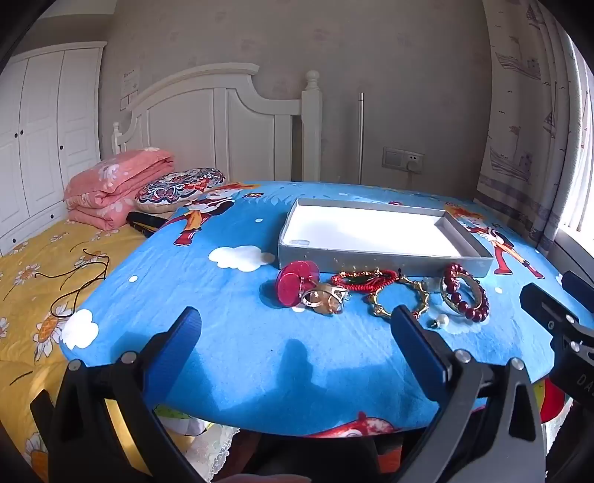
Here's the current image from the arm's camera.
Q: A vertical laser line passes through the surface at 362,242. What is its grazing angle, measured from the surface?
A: 89 deg
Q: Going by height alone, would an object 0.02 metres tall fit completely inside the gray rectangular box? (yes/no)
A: Yes
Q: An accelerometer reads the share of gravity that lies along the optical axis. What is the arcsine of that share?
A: 29 deg
